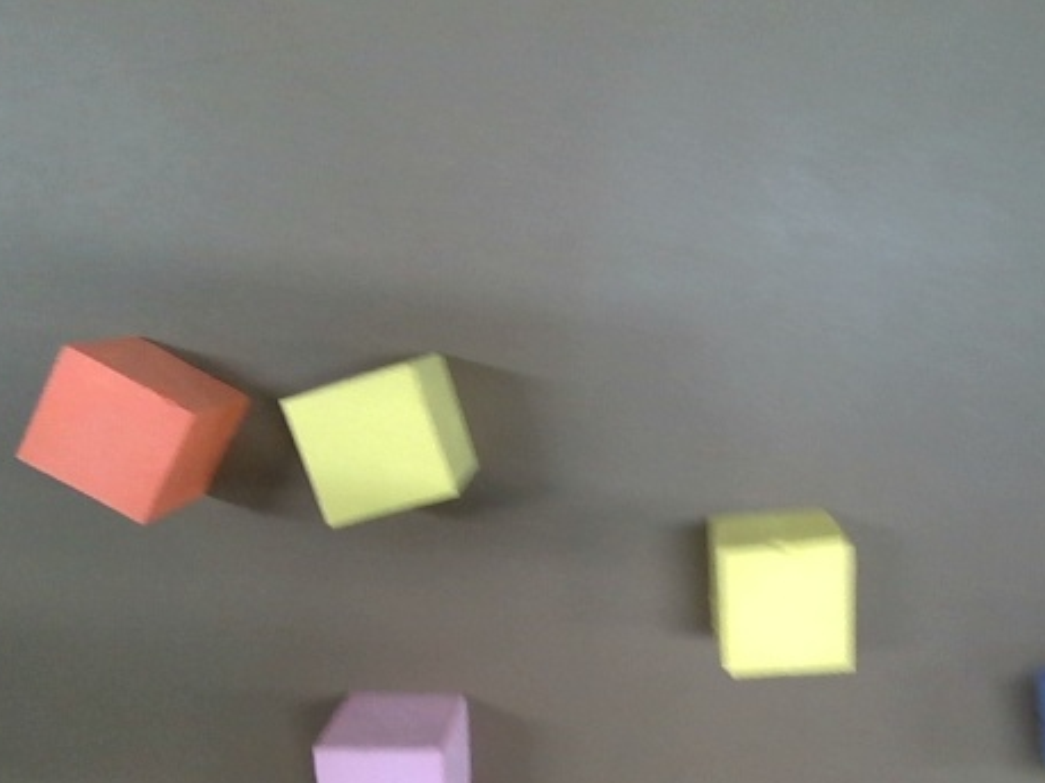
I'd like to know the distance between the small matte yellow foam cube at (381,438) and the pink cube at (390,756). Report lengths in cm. 15.7
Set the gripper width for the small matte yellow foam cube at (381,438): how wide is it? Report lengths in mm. 76
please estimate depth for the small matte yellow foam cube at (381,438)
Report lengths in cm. 38.0
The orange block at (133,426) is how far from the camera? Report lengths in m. 0.387
